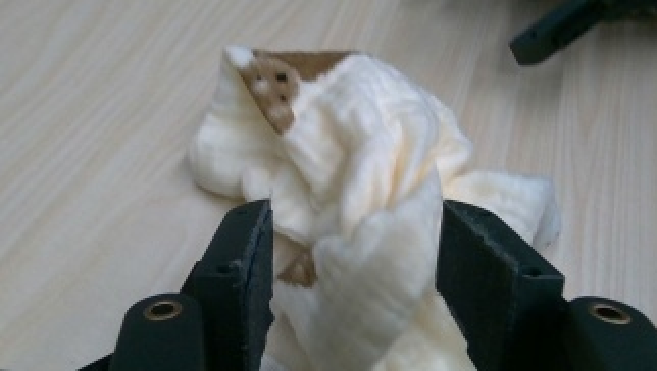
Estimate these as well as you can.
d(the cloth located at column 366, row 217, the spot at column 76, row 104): 0.168 m
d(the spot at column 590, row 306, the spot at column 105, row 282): 0.163 m
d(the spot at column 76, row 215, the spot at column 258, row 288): 0.135 m
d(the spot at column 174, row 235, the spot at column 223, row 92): 0.064 m
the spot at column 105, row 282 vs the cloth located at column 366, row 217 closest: the cloth located at column 366, row 217
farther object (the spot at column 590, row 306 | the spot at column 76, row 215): the spot at column 76, row 215
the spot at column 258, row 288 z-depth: 0.085 m
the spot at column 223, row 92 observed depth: 0.191 m
